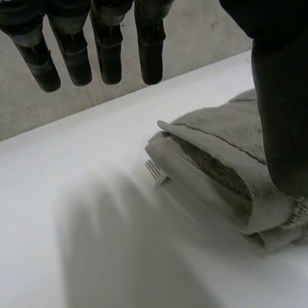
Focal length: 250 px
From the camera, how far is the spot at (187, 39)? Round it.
73 cm
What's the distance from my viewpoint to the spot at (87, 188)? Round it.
31 cm
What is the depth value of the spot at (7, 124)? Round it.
60 cm
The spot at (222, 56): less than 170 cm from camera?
yes
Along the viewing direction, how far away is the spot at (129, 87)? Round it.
70 cm
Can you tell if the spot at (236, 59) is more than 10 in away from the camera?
yes
